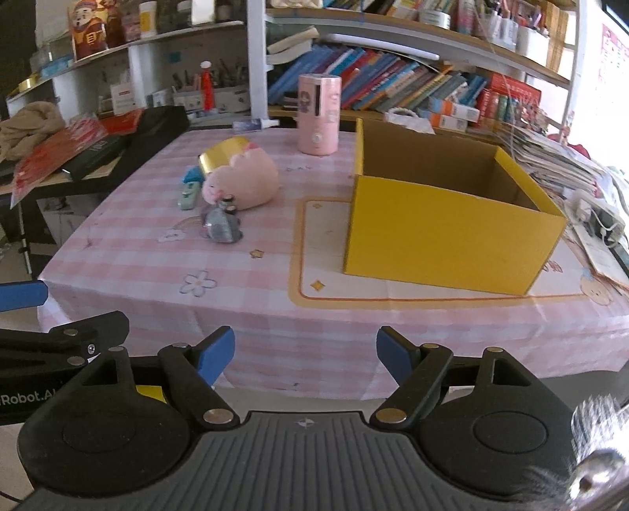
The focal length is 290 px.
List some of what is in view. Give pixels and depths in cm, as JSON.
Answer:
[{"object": "pink plush toy", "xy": [243, 177], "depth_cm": 37.2}, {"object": "open yellow cardboard box", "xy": [444, 232], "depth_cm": 25.4}, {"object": "grey-blue round toy", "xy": [220, 225], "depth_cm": 33.3}, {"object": "pink checked tablecloth", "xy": [251, 311], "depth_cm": 28.1}, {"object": "pink cylinder", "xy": [318, 114], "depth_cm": 51.0}, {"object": "yellow tape roll", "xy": [220, 155], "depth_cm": 40.1}]

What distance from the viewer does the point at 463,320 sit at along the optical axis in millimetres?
274

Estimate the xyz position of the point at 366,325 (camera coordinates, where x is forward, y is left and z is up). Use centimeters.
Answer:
(27.7, -6.1, -6.2)

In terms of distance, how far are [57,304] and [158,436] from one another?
1.398 feet

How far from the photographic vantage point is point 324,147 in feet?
1.842

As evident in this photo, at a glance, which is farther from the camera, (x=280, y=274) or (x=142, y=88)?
(x=142, y=88)

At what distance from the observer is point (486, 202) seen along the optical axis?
0.224 meters

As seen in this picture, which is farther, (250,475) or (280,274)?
(280,274)

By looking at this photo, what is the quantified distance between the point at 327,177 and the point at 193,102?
63.5cm

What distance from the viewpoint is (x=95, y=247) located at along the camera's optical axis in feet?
1.134

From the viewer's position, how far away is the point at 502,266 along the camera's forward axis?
26.4 centimetres

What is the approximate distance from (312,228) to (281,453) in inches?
13.56

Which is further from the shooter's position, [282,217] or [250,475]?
[282,217]

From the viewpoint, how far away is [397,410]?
5.8 centimetres

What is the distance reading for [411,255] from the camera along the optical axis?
0.926 feet

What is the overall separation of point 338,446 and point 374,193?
227 millimetres

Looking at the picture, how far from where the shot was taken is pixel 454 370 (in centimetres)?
7.8

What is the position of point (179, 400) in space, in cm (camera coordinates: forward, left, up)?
(6.3, 3.1, -3.5)
